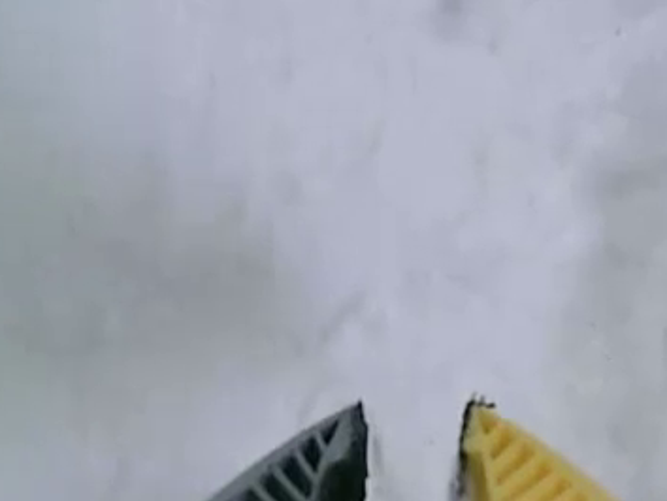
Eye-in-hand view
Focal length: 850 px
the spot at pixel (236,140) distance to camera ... 7.5 inches.
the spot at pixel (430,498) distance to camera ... 6.9 inches.
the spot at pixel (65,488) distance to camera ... 7.2 inches.
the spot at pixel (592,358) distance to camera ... 7.0 inches.
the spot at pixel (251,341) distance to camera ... 7.2 inches.
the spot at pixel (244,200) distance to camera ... 7.4 inches.
